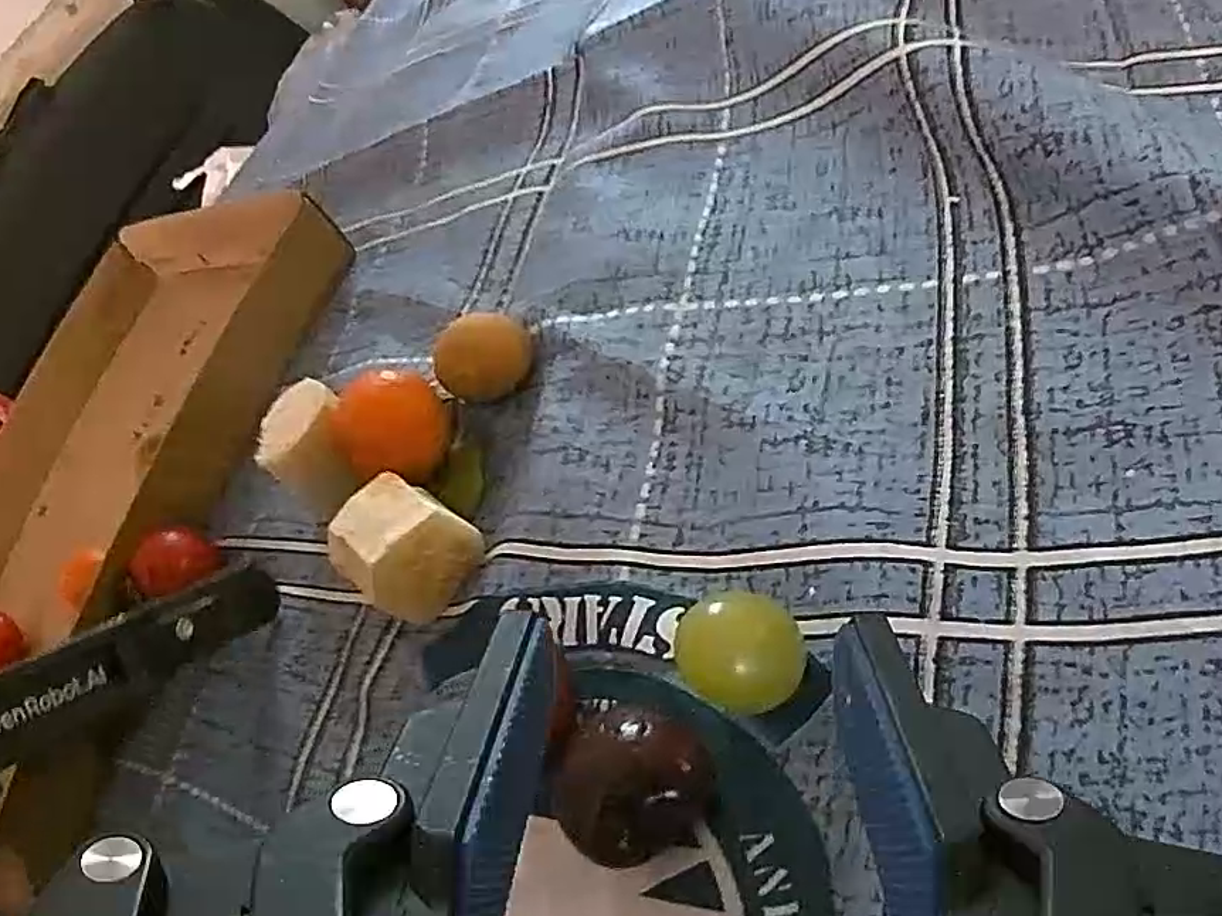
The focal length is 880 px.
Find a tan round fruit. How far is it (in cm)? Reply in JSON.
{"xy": [484, 353], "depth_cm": 23.4}
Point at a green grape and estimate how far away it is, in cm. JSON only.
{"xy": [743, 661], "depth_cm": 14.9}
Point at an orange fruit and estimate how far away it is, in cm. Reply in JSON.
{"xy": [389, 424], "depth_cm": 22.7}
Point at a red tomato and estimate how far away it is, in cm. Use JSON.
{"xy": [176, 559], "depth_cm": 25.2}
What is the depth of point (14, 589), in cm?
34.4
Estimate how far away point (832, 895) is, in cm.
13.2
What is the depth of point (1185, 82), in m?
0.195
